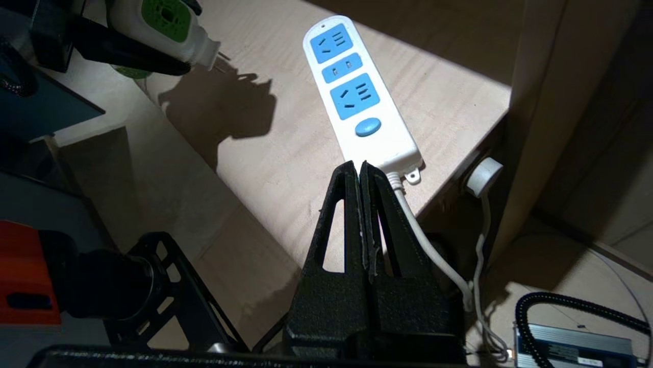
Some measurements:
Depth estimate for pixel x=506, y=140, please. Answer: about 259 mm
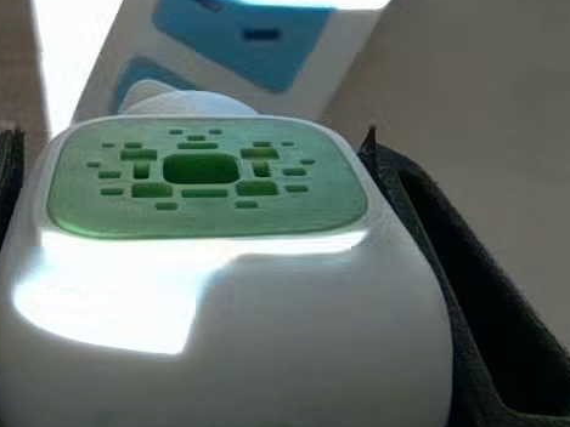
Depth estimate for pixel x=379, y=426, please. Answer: about 77 mm
